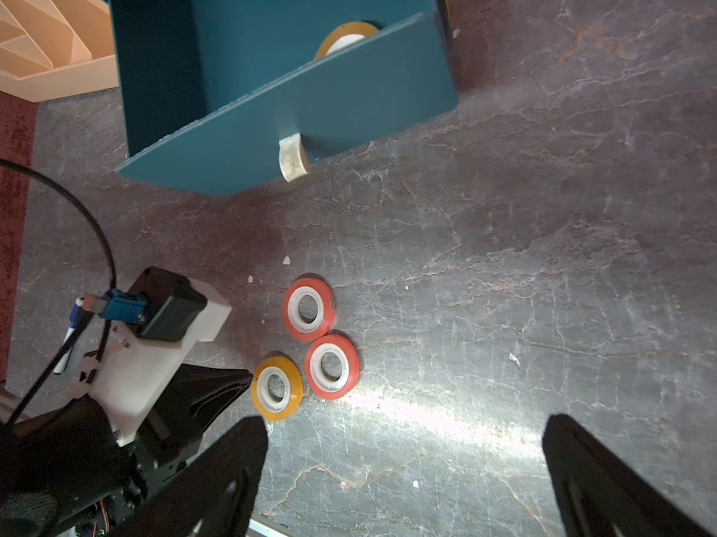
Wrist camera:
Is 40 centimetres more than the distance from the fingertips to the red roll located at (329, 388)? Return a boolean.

True

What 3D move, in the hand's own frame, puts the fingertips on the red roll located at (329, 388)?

Left 6.4 centimetres / down 12.6 centimetres / forward 13.1 centimetres

